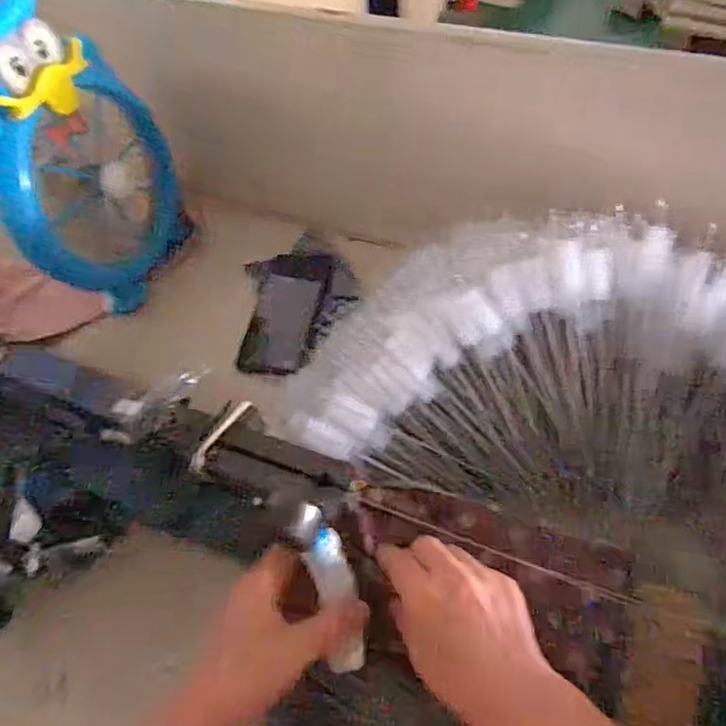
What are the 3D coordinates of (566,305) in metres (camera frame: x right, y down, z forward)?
(0.162, -0.046, 0.416)

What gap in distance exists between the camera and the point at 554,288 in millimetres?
410

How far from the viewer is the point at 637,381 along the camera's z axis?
1.434 feet

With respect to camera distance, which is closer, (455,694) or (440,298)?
(455,694)

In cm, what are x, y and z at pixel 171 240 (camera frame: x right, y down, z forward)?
(-24.2, -15.9, 71.6)

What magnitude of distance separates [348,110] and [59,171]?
0.370 m

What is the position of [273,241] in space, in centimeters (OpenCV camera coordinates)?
(-12.4, -17.4, 77.7)

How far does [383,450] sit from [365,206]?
1.551ft

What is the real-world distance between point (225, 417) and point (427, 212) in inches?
20.95

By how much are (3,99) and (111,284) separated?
21.9cm

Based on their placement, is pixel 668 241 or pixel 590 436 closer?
pixel 668 241

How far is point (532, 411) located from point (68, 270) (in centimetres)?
51.0

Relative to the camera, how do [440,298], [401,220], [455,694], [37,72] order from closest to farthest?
[455,694]
[440,298]
[37,72]
[401,220]

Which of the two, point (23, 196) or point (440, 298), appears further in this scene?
point (23, 196)

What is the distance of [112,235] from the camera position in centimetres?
66.0

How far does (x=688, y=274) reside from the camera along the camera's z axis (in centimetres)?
40.8

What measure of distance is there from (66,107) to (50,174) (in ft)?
0.259

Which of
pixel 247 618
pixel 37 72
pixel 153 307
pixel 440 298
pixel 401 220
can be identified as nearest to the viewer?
pixel 247 618

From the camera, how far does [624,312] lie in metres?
0.421

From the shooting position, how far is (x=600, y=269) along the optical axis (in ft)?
1.316

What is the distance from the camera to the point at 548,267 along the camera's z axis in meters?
0.401

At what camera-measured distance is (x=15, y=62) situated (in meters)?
0.492

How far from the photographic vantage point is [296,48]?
704 mm
